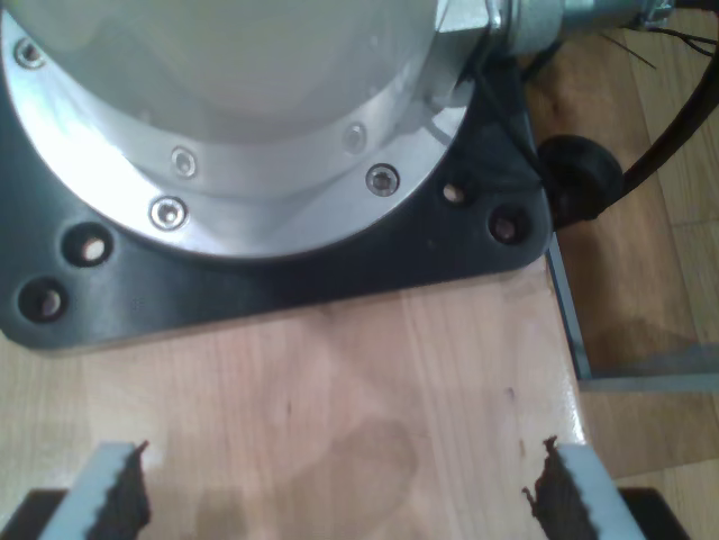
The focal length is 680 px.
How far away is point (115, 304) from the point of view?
0.176 meters

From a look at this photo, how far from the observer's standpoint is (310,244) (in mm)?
166

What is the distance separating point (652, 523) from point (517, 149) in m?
0.110

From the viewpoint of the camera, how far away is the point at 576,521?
107mm

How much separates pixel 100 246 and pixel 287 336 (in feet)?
0.176

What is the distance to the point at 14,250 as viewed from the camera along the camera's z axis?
174mm

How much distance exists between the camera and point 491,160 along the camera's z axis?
7.54 inches

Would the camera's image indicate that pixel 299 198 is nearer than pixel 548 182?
Yes

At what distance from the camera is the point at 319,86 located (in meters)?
0.095

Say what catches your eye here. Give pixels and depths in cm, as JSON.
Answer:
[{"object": "pale wooden table", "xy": [337, 395], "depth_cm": 18.1}]

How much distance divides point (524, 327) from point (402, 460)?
49mm

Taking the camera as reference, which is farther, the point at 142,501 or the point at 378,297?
the point at 378,297

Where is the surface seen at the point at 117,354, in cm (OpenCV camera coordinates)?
(-6.3, 2.1, 17.8)

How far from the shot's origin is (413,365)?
184 millimetres

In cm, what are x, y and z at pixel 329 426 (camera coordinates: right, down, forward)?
(-0.8, 4.0, 18.0)

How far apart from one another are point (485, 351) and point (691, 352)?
929 mm

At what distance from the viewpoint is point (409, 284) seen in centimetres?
18.4

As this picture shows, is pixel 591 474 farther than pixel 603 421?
No
